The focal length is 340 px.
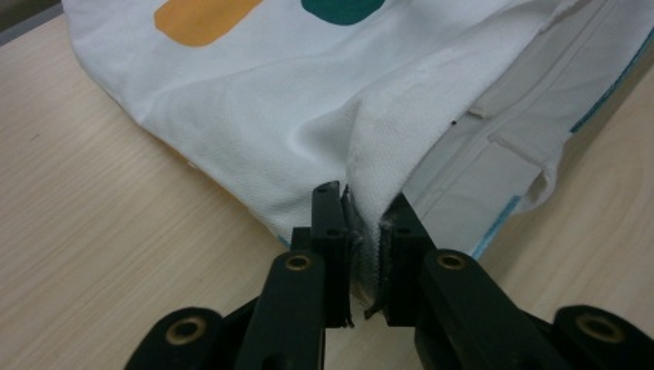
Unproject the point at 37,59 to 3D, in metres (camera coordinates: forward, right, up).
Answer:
(0.337, -0.294, 0.128)

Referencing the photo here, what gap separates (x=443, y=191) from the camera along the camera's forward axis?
16.4 cm

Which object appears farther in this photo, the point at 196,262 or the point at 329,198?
the point at 196,262

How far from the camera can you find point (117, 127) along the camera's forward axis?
0.25 meters

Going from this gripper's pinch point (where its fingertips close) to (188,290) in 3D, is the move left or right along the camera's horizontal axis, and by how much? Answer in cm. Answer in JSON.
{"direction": "left", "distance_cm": 8.0}

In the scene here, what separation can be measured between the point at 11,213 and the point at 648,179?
37.0 centimetres

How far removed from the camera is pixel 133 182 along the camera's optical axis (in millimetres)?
218

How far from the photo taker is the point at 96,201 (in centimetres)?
21.4

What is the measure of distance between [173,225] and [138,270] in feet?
0.10

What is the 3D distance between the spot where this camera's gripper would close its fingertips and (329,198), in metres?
0.02

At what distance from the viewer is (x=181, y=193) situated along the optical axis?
0.21m

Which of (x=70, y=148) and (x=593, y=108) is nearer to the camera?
(x=593, y=108)

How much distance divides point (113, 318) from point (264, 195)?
4.14 inches

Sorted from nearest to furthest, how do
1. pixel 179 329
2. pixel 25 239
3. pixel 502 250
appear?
pixel 179 329
pixel 502 250
pixel 25 239

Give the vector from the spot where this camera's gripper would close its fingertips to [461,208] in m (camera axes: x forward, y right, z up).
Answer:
(0.047, 0.055, -0.004)

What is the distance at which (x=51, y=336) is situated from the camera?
16.8 cm

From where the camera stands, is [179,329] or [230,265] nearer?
[179,329]

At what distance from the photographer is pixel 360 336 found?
14.5 centimetres

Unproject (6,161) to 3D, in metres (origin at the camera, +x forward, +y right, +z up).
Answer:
(0.251, -0.242, 0.018)

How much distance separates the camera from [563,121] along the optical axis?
181 millimetres

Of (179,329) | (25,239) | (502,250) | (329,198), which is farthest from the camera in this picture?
(25,239)

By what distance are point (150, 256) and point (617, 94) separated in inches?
11.06

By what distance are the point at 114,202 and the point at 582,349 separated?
23.7cm

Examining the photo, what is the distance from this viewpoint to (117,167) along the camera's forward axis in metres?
0.23

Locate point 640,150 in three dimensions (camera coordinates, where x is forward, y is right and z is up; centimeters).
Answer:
(17.1, 16.1, 1.8)

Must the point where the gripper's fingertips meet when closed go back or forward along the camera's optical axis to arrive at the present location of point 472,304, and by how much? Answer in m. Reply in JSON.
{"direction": "back", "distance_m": 0.057}

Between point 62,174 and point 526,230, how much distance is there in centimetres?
29.2
